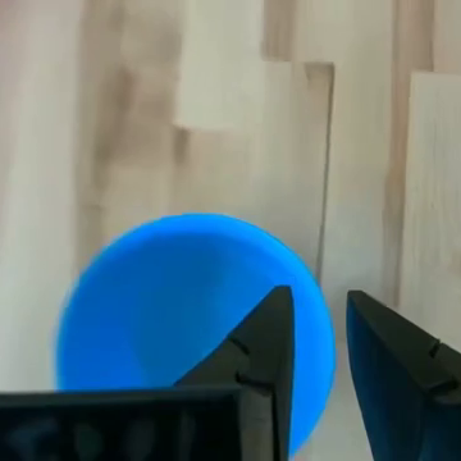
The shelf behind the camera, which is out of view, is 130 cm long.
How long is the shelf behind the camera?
130 cm
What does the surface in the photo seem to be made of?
Wood, or something wood-like
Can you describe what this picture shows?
A round blue bowl-like container sits on a light wood-look surface, with dark gripper fingers reaching in from the bottom of the view.
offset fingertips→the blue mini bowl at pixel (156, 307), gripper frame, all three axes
3.1 in left, 2.2 in down, 3.8 in forward.
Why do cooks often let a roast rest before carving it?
Resting helps the meat hold on to its juices when it is cut.
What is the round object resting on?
A light wood-look surface
